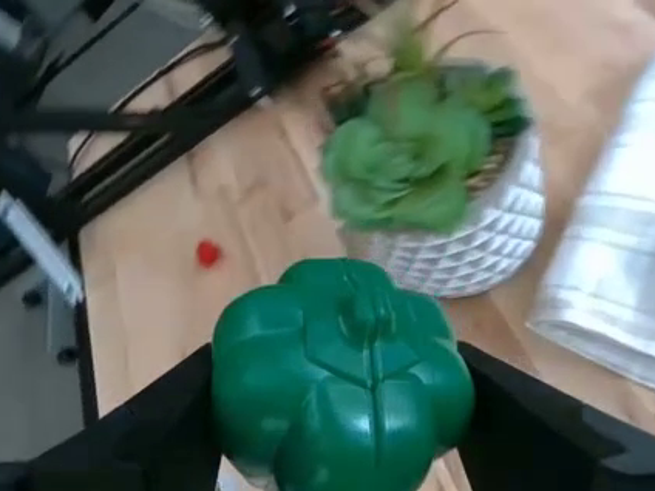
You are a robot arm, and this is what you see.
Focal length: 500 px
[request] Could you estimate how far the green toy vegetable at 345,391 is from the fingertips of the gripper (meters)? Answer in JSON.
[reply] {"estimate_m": 0.033}
